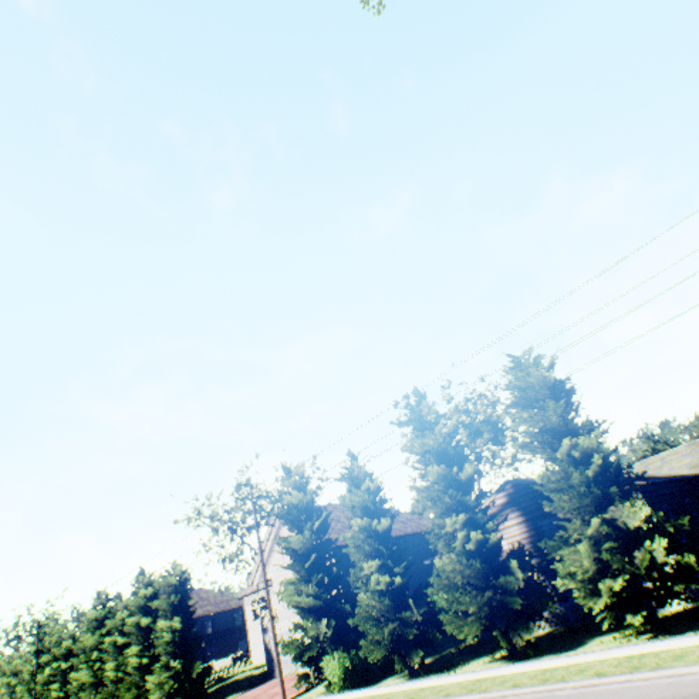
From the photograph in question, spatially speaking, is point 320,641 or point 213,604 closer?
point 320,641

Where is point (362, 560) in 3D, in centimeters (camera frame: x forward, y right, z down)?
(2338, 73, 1108)

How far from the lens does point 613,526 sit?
15.3 meters

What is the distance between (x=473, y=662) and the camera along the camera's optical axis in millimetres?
19311

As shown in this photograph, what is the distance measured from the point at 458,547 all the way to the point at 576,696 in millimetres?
7534

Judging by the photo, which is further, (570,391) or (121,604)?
(121,604)

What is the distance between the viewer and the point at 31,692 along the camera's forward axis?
5650 centimetres

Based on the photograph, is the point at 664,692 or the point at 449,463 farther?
the point at 449,463

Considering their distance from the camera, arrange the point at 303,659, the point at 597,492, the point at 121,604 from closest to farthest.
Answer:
the point at 597,492
the point at 303,659
the point at 121,604

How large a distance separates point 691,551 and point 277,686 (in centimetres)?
2612

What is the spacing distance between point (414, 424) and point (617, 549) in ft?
32.0

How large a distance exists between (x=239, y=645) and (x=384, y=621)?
194 ft

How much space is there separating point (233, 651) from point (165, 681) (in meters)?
39.6

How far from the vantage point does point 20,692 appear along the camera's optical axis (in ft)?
195

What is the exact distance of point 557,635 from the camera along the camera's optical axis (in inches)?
749

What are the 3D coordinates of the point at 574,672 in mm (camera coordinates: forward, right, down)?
(12815, 6480, 9365)

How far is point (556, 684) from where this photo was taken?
12.3m

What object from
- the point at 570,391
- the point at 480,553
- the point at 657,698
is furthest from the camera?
the point at 480,553

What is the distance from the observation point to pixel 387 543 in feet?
76.7

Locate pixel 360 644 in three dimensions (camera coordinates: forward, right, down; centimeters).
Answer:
(2308, 58, 1526)

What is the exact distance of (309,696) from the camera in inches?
918

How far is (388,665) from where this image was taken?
23562mm

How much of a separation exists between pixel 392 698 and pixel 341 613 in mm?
8030
